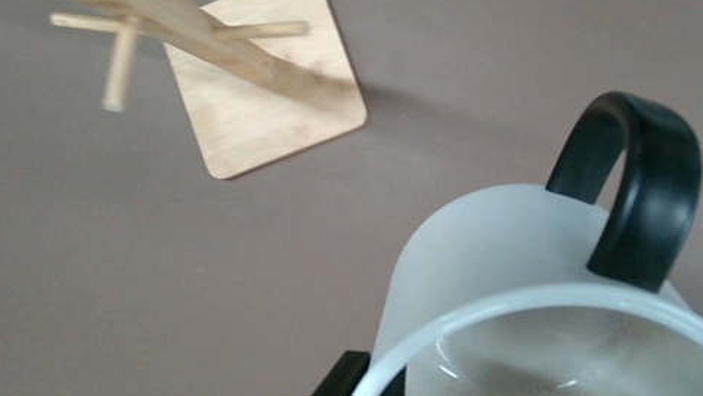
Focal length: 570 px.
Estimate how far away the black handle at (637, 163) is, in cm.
11.8
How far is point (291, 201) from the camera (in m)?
0.544
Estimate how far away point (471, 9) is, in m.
0.526
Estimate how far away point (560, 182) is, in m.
0.157
